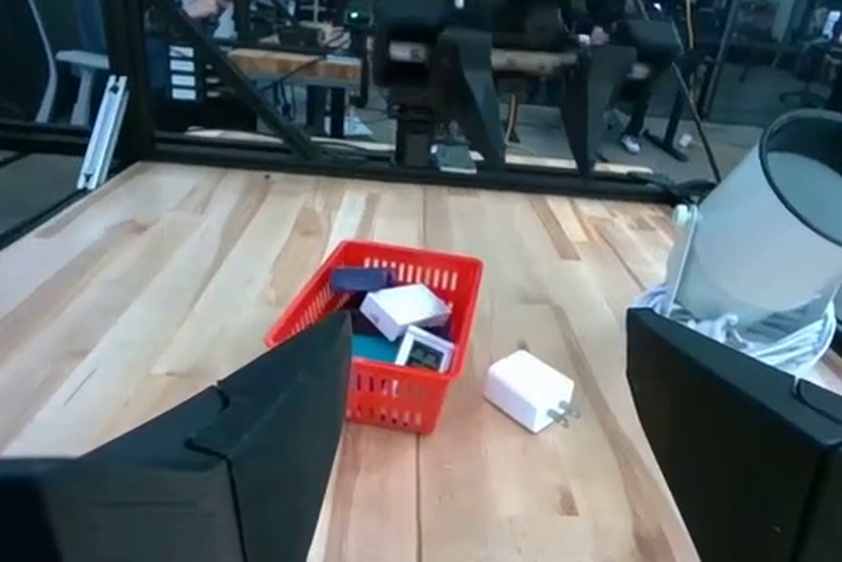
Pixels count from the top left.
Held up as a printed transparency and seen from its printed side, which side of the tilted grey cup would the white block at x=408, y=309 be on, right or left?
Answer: Left.
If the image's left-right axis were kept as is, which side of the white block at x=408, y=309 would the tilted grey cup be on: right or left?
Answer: Right.
